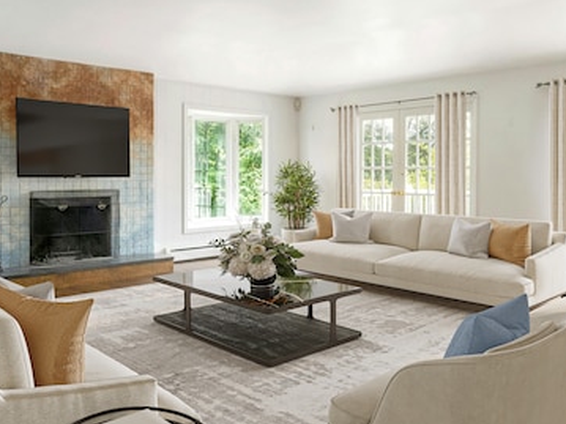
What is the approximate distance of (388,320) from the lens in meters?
4.65

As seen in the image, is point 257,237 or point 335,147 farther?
point 335,147

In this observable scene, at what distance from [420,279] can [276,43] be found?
264 cm

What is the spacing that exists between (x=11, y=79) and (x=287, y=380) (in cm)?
486

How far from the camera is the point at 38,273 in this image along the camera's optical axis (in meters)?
6.12

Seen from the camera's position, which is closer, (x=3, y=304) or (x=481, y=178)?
(x=3, y=304)

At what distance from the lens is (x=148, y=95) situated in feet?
24.5

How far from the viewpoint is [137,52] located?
20.4ft

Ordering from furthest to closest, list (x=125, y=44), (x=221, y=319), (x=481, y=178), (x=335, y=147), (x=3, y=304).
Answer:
(x=335, y=147), (x=481, y=178), (x=125, y=44), (x=221, y=319), (x=3, y=304)

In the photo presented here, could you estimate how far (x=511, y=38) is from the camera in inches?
204

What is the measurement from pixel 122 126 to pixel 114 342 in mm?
3626

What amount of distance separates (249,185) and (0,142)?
141 inches

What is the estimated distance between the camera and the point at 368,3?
4.28m

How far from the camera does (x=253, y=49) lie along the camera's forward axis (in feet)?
19.5

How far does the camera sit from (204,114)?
8.52 metres

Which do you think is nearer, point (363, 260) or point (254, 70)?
point (363, 260)

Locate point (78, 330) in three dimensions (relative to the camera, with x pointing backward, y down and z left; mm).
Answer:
(-2083, 420, 717)

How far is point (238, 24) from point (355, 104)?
3700 millimetres

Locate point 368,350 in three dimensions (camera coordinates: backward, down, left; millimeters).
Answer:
(-3860, 954, -588)

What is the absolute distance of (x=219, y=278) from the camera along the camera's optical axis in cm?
471

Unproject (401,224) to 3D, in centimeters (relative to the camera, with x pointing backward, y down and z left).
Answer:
(-640, 14, -135)

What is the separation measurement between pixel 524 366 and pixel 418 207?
617 centimetres

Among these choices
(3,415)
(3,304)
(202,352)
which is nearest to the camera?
(3,415)
